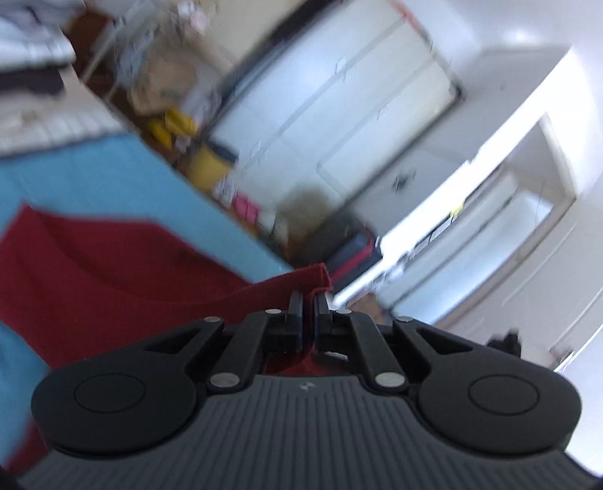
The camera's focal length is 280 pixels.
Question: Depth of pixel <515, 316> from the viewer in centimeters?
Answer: 144 centimeters

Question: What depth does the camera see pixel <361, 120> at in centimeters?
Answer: 174 centimeters

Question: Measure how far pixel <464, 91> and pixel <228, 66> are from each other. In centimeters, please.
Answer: 172 centimeters

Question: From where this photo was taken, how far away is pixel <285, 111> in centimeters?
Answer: 164 centimeters

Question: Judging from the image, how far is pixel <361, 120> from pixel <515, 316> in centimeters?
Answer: 168 centimeters

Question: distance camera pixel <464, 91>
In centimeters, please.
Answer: 171 centimeters

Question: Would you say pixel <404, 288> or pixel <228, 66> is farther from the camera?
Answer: pixel <404, 288>

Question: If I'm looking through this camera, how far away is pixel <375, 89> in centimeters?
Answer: 164 centimeters

